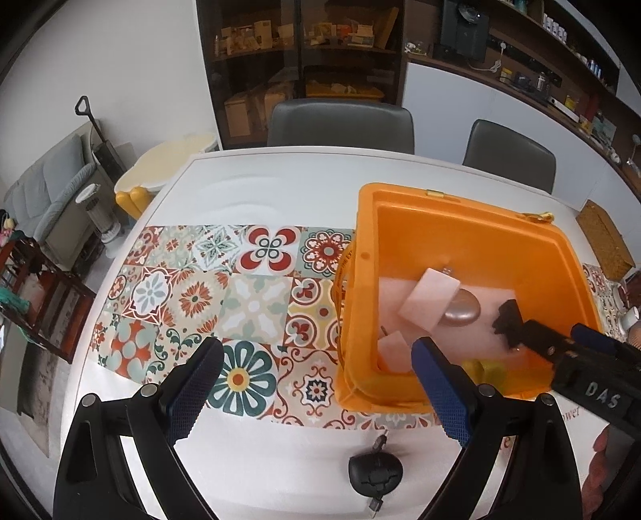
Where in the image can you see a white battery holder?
[431, 298]

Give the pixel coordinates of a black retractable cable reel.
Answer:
(375,476)

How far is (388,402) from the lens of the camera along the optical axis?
0.396ft

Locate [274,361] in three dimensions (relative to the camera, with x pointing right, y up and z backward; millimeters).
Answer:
(-51, -105, -274)

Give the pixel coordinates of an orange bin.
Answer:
[561, 256]

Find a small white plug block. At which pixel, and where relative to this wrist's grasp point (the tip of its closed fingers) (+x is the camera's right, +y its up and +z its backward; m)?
[391, 346], offset (0.078, -0.044, -0.115)

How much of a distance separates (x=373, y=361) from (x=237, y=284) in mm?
251

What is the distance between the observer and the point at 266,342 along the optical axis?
28.8 centimetres

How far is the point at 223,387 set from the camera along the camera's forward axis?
25.3 centimetres

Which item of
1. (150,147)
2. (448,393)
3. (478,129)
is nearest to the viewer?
(448,393)

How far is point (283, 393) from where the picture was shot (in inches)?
9.89

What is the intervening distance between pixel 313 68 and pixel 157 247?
1.30 metres

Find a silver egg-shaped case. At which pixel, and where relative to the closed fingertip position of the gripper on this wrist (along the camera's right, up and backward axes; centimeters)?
(463, 310), offset (18.1, -1.3, -13.4)

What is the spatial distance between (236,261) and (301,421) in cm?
24.4

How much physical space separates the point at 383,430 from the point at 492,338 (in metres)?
0.19

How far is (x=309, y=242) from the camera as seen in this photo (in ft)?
1.24

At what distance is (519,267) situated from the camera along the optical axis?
258 mm

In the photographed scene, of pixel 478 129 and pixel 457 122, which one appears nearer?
pixel 478 129

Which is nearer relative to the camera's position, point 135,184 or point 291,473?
point 291,473

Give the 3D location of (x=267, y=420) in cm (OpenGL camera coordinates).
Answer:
(-5.5, -16.3, -23.2)

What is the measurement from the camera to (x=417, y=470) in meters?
0.19

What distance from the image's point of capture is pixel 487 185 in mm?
500
